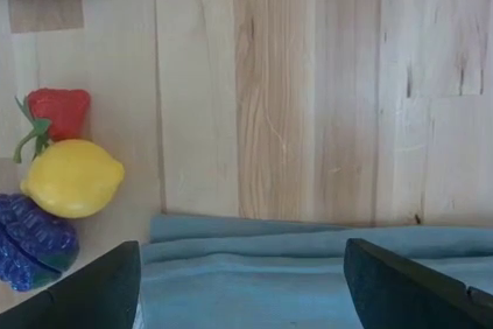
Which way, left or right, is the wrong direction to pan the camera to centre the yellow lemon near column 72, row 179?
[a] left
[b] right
[b]
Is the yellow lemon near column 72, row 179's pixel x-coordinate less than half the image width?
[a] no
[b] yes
[b]
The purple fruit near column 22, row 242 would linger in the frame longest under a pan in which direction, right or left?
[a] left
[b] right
[a]
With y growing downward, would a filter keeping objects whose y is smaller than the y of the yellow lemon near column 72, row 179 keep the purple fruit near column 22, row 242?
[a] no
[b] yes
[a]
